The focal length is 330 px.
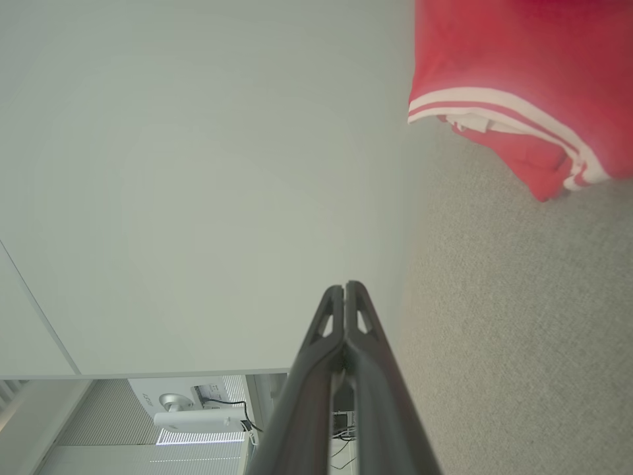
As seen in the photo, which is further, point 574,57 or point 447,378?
point 447,378

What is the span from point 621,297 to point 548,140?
72 mm

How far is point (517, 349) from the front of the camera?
0.182m

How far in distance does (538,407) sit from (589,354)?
5.2cm

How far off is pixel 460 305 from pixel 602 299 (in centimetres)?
13.6

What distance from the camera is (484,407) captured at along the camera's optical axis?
220mm

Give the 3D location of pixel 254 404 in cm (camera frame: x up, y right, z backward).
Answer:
(-53.4, -19.7, -105.1)

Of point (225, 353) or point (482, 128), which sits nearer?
point (482, 128)

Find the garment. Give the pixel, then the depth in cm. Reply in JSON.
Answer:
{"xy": [547, 66], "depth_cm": 11.1}

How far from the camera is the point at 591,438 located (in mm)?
130

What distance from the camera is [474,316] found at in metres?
0.234

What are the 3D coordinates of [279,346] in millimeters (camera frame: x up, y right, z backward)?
(-280, -92, -846)

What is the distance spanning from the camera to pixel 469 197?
0.791 ft

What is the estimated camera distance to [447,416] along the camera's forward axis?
0.285m

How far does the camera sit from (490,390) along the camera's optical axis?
0.701 feet

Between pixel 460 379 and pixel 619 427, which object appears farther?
pixel 460 379

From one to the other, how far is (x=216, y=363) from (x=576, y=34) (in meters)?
0.941

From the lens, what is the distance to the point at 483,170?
220 millimetres
